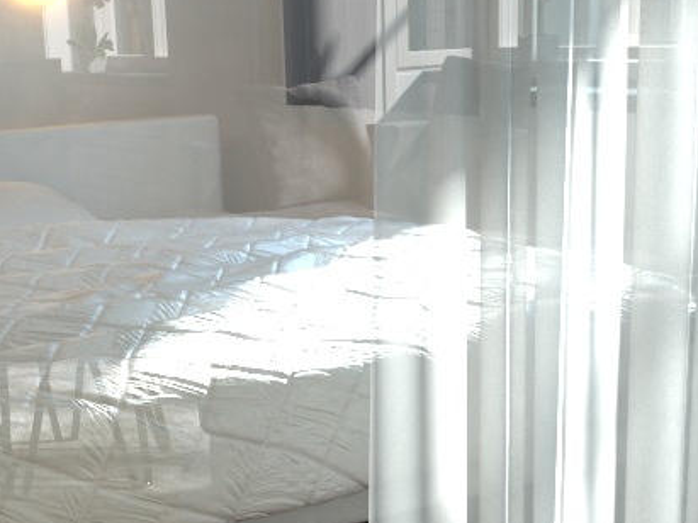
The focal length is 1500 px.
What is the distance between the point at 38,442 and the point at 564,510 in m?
0.80

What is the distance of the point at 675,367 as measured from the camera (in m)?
2.18

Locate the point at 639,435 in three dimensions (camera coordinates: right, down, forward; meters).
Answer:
(0.41, 0.25, 2.16)

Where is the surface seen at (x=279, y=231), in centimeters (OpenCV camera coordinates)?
(-8, -3, 181)

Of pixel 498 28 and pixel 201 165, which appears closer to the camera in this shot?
pixel 201 165

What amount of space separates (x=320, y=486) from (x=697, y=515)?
0.67 metres

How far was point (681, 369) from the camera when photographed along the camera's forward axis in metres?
2.19

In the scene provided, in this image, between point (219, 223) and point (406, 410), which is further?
point (406, 410)

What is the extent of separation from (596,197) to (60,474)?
82 cm

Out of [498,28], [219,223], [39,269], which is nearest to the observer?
[39,269]

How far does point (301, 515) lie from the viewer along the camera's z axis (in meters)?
1.87

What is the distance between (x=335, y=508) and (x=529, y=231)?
17.4 inches

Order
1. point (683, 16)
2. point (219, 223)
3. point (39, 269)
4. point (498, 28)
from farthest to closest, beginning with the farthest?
point (683, 16) → point (498, 28) → point (219, 223) → point (39, 269)

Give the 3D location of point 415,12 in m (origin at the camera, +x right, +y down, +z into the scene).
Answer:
(0.08, -0.29, 1.87)

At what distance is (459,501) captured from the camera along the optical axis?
6.58 feet

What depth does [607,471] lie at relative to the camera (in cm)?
214

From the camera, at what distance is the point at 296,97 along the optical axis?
1796mm

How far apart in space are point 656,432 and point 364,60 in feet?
2.38

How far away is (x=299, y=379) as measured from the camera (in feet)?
6.06

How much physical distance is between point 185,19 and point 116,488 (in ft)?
1.76

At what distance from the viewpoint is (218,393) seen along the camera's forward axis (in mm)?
1787

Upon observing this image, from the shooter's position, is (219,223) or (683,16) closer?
(219,223)

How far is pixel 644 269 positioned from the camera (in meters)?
2.12
